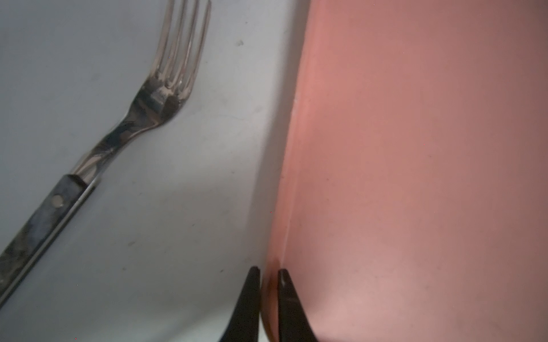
<question>Pixel (312, 124) — depth?</question>
<answer>10.0 centimeters</answer>
<question>I'm wondering how far the fork at (166, 89) is from pixel (193, 68).</question>
<answer>1.8 centimeters</answer>
<question>How far is the fork at (166, 89) from me, looking through this camera?</question>
<answer>10.3 centimeters</answer>
<question>In this picture, how far from the camera is pixel (171, 264)?</question>
<answer>9.8 centimeters</answer>
<question>What's the camera's distance to pixel (193, 68)?</question>
<answer>10.4 centimeters</answer>
<question>Pixel (185, 58) closer than 20 centimeters to the lens?</question>
<answer>Yes</answer>
<question>How far is the tray at (414, 148) to pixel (185, 58)?</question>
<answer>13.0 centimeters</answer>
<question>From where this photo was taken, how far away is pixel (128, 309)?</question>
<answer>9.7 centimeters</answer>
